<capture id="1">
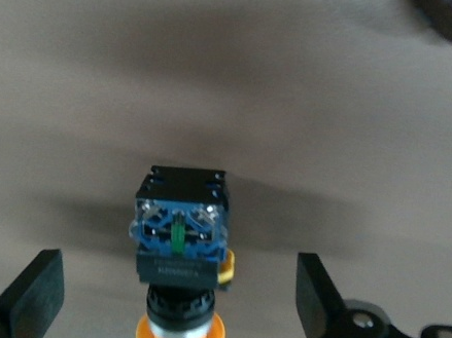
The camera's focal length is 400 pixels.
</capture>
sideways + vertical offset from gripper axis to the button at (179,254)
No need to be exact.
Left 0.00 meters; up 0.01 meters.
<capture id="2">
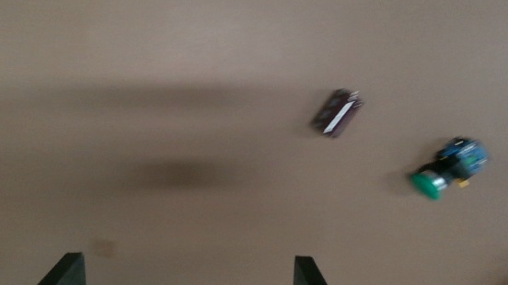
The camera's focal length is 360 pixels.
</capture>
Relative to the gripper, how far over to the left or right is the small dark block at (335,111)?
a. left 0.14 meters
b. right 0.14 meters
b.
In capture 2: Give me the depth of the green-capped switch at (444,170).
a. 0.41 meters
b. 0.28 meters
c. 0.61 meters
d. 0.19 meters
a.
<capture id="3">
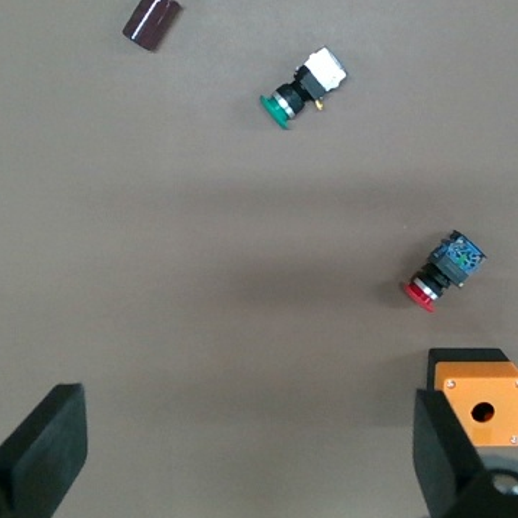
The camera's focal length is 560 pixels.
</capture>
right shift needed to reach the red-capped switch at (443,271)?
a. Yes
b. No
a.
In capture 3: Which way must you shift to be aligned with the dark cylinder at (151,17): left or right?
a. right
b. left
b.
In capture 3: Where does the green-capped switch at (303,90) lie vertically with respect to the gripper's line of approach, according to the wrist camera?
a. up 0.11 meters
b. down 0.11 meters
a.
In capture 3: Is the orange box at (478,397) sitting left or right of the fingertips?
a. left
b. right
b.
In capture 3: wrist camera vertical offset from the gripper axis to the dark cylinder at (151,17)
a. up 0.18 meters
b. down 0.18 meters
a.
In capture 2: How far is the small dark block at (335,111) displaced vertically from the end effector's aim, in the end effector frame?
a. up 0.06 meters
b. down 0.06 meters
a.
